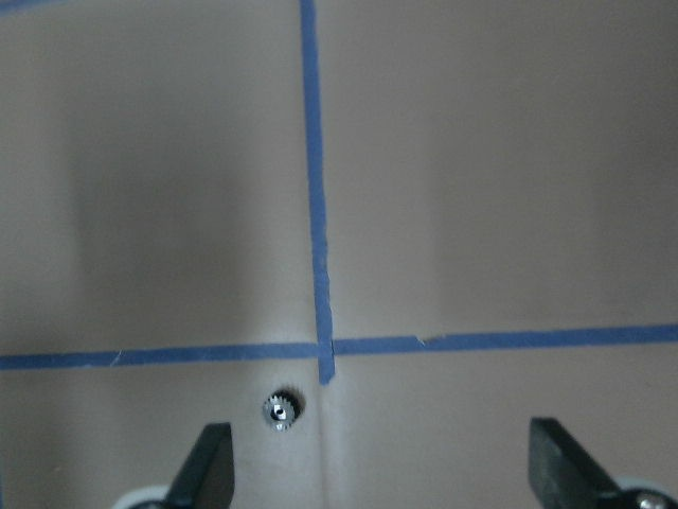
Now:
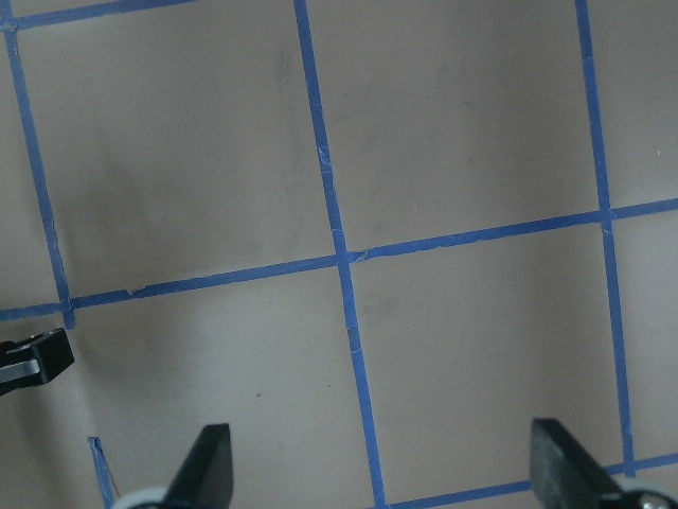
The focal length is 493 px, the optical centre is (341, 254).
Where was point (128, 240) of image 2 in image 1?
[428, 262]
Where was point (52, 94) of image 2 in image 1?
[347, 46]
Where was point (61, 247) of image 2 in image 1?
[330, 264]
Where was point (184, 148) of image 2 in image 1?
[533, 131]
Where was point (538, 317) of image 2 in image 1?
out of view
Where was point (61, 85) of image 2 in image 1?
[362, 33]
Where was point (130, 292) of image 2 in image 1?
[421, 340]
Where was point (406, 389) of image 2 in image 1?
out of view
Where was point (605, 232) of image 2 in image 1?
out of view
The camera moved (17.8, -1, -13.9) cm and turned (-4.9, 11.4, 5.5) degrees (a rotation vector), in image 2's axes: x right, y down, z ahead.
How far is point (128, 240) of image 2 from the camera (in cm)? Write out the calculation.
Match in image 1: (428, 262)
Lens distortion: small
Corrected for the turn = (428, 262) rotated by (4.9, -11.4, -5.5) degrees = (328, 216)
Parallax in x = 328 − 128 = 200 px
Pixels from centre = 328 − 341 = -13 px
Depth = (focal length × move right − pixels from centre × move ahead) ÷ parallax = (493 × 17.8 − (-13) × (-13.9)) ÷ 200 = (8775.4 − 180.7) ÷ 200 = 8594.7 ÷ 200 = 43.0 cm
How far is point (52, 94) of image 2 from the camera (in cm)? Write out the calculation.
Match in image 1: (347, 46)
Lens distortion: small
Corrected for the turn = (347, 46) rotated by (4.9, -11.4, -5.5) degrees = (222, -6)
Parallax in x = 222 − 52 = 170 px
Pixels from centre = 222 − 341 = -119 px
Depth = (focal length × move right − pixels from centre × move ahead) ÷ parallax = (493 × 17.8 − (-119) × (-13.9)) ÷ 170 = (8775.4 − 1654.1) ÷ 170 = 7121.3 ÷ 170 = 41.9 cm
